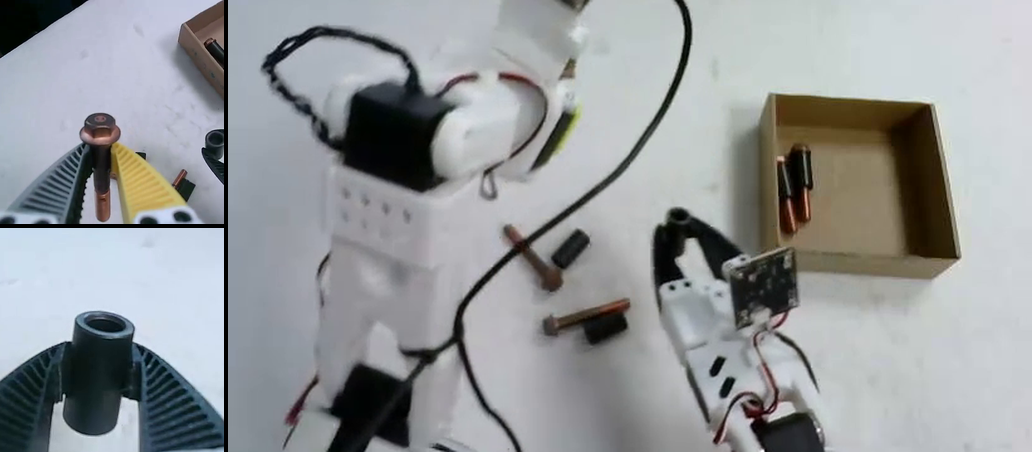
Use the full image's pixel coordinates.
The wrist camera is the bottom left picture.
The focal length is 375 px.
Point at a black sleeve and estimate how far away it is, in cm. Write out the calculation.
Location: (102, 342)
Edges: (92, 434), (102, 311)
Span in pixels = sqrt((102 - 92)**2 + (434 - 311)**2) = 123 px
Actual span ~ 4.4 cm
Distance from the camera = focal length * actual span / span in pixels = 375 * 4.4 / 123 = 13.4 cm
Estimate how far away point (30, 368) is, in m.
0.12
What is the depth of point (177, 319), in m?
0.32
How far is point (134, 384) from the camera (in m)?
0.12
